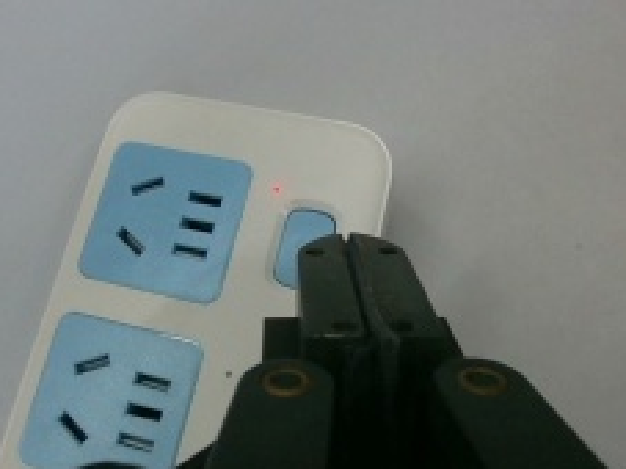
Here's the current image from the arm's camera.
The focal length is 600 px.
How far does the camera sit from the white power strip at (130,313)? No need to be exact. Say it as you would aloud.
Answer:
Thirteen centimetres.
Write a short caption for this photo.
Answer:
Closed gripper over a power strip
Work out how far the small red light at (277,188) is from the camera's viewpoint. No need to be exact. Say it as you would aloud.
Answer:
Fourteen centimetres.
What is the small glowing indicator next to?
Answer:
It is next to the blue switch button.
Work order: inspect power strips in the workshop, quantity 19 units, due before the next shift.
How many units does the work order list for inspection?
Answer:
The work order lists 19 units.
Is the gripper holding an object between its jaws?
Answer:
No, its dark jaws are closed together with nothing visible between them.
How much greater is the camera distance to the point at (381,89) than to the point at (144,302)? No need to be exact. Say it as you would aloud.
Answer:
Four centimetres.
